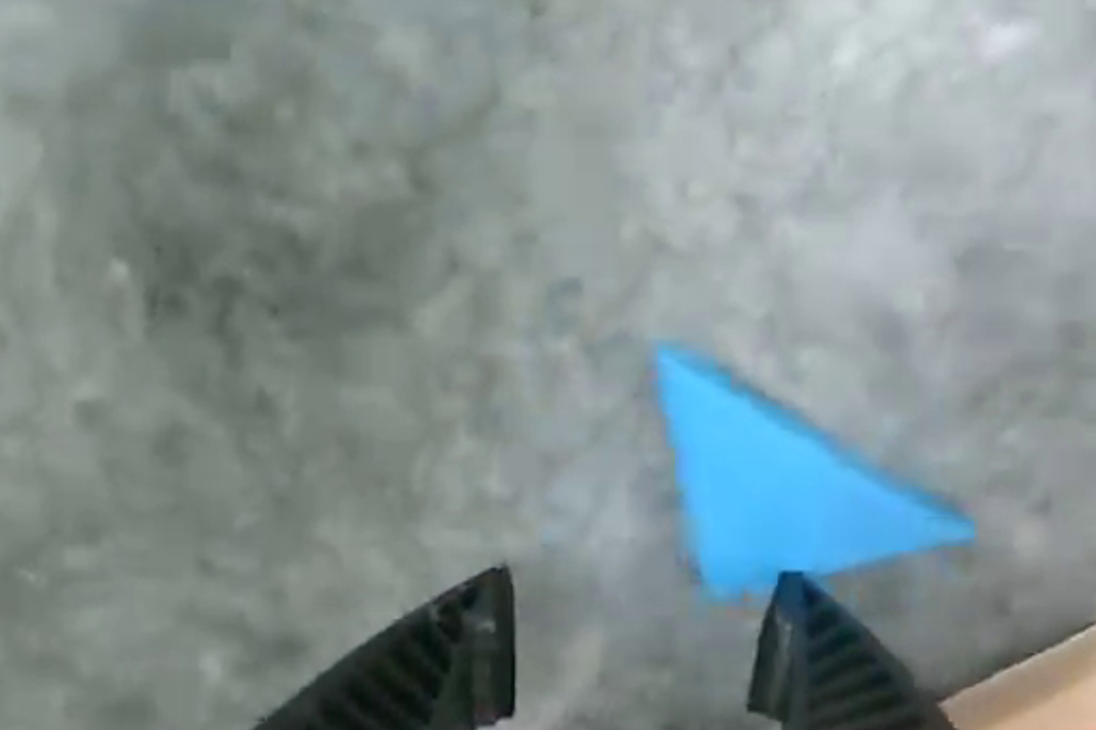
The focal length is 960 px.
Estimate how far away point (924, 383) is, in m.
0.127
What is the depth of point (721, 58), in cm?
11.3
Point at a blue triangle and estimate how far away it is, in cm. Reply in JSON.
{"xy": [778, 500], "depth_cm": 12.7}
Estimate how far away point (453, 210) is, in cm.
11.6
